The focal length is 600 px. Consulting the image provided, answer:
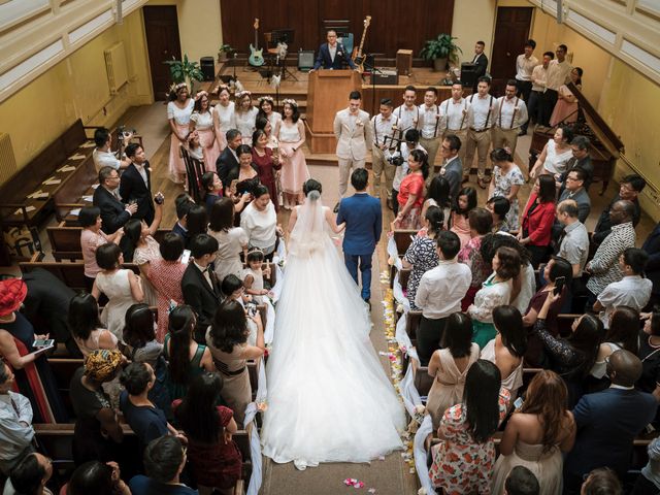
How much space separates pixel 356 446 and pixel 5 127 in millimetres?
6311

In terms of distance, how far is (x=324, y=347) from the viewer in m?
5.05

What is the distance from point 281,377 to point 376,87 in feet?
20.5

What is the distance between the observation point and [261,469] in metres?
4.20

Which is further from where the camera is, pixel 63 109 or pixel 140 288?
pixel 63 109

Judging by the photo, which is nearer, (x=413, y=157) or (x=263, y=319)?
(x=263, y=319)

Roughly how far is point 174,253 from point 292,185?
148 inches

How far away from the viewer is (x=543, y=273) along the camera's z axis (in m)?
4.46

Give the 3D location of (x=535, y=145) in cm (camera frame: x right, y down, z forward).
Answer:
(315, -156, 912)

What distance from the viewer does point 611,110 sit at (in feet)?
31.9

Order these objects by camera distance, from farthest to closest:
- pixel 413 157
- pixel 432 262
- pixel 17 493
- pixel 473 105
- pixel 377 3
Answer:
pixel 377 3 → pixel 473 105 → pixel 413 157 → pixel 432 262 → pixel 17 493

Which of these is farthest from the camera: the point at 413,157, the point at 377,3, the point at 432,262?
the point at 377,3

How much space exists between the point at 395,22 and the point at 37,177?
782 cm

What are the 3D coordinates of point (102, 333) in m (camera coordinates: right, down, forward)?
(-1.44, 0.55, 3.78)

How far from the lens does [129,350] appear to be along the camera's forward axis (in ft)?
14.4

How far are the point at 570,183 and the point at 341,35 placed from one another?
7488 millimetres

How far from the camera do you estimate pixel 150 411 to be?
10.6ft

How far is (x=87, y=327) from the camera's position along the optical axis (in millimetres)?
3777

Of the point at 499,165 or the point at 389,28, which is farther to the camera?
the point at 389,28

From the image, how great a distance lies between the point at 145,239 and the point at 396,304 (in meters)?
2.74

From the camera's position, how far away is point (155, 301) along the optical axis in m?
4.89

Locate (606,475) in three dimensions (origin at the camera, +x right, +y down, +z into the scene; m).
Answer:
(1.30, 1.07, 2.79)

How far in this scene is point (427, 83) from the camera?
37.7ft
